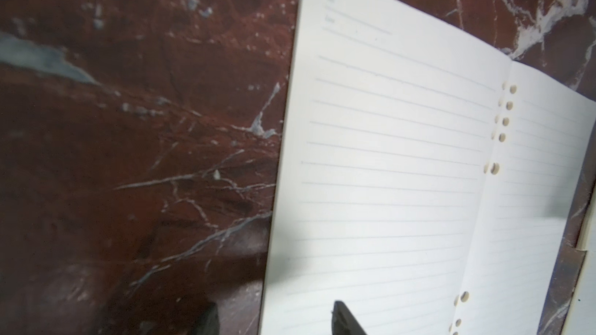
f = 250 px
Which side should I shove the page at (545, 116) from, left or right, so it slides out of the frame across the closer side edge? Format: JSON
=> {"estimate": "left"}
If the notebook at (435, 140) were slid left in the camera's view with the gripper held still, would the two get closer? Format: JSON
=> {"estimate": "yes"}
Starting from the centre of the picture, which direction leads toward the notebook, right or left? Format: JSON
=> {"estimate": "right"}
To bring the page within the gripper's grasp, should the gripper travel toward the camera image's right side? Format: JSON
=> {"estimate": "yes"}
